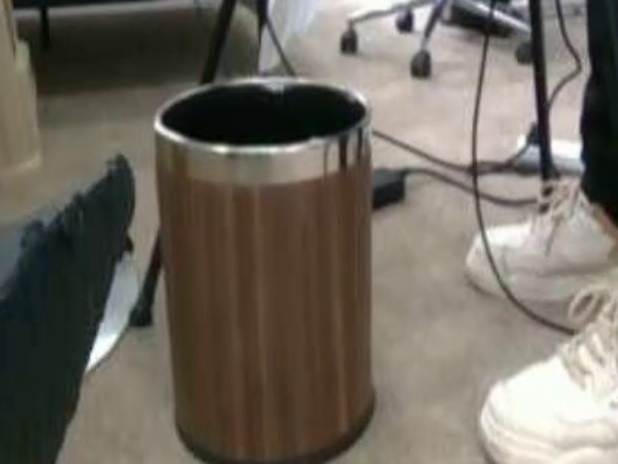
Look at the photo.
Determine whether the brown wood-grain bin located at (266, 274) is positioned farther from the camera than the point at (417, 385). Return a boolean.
False
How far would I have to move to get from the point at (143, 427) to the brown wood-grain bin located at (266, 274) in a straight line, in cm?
Around 22.6 centimetres, point to point.
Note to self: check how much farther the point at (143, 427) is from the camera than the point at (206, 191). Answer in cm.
Around 13.3 centimetres, I think.
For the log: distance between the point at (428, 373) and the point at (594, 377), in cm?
Close to 20.3 centimetres.
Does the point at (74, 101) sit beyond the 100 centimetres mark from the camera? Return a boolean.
True
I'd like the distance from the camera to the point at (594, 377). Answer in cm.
Depth: 67.9 centimetres.
